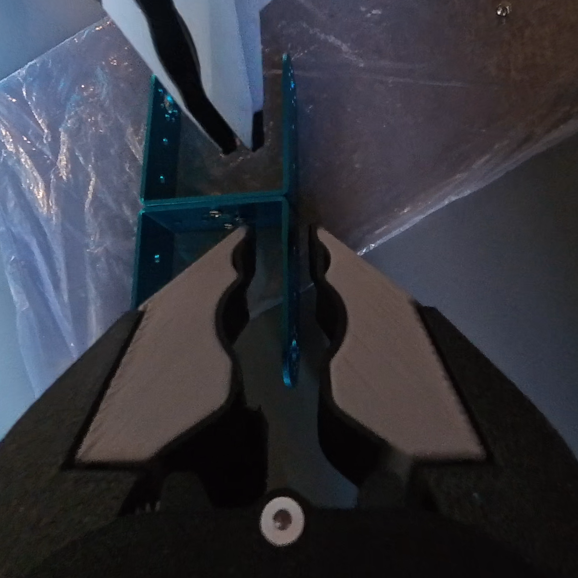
What depth would a depth sensor at the camera report for the point at x=80, y=155?
about 182 mm
What depth would a depth sensor at the camera report for the point at x=43, y=405?
about 72 mm
What depth would a depth sensor at the camera report for the point at x=86, y=438?
about 67 mm
